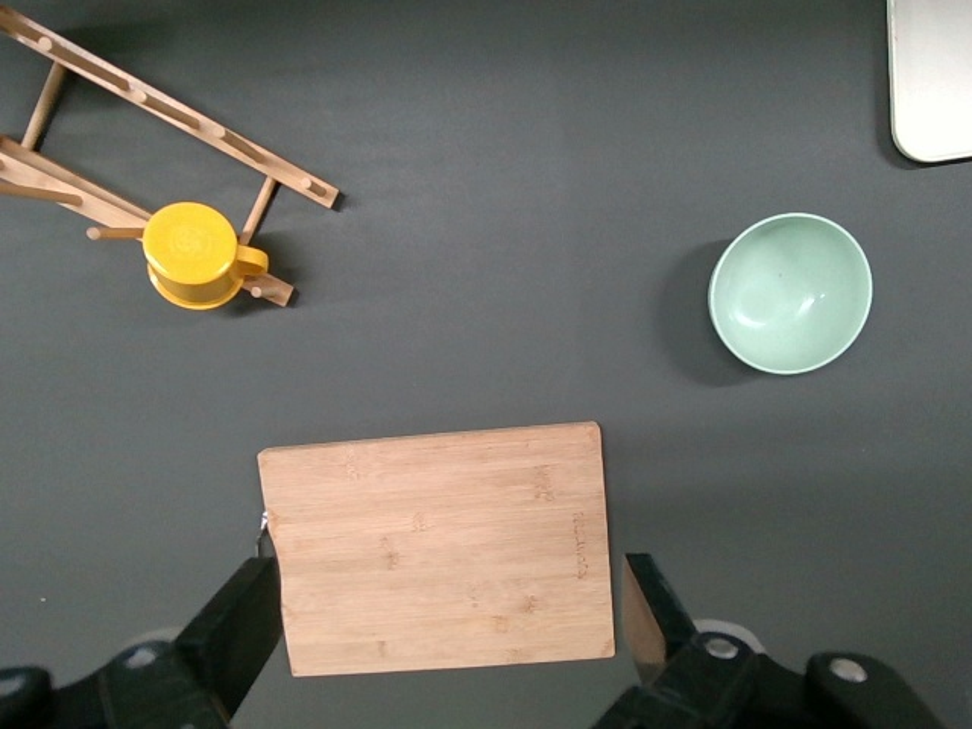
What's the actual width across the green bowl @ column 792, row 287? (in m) The green bowl @ column 792, row 287: about 0.133 m.
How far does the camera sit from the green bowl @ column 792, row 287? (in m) The camera is 0.535 m from the green bowl @ column 792, row 287.
